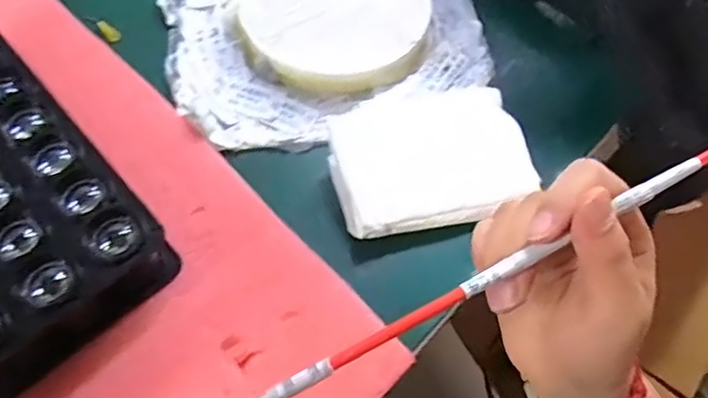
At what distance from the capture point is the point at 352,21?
37.7cm

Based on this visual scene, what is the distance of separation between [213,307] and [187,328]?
15mm

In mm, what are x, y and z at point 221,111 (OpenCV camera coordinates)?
(-78, -51, 349)

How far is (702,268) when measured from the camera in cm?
81.3

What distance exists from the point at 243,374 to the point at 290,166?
120 millimetres

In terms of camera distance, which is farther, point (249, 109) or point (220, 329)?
point (249, 109)

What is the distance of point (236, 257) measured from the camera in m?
0.303

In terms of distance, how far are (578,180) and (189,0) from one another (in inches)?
10.99

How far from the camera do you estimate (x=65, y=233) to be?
269 millimetres

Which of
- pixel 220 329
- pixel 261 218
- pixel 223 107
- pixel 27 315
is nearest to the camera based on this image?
pixel 27 315

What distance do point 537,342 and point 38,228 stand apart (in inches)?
9.19

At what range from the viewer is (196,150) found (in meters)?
0.330

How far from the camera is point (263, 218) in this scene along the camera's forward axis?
314 millimetres

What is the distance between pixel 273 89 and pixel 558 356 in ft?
0.702

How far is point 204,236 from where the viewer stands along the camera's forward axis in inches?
12.10

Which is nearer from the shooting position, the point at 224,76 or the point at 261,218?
the point at 261,218

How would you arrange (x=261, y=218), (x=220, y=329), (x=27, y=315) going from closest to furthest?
(x=27, y=315), (x=220, y=329), (x=261, y=218)

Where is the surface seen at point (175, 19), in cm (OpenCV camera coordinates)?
(-11.5, -11.6, 38.3)

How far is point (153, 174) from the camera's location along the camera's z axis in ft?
1.049

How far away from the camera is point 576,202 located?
0.226m

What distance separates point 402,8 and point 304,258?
178mm

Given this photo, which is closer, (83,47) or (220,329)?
(220,329)

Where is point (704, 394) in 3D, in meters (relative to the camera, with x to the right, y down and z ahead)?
(0.539, 0.300, 0.927)
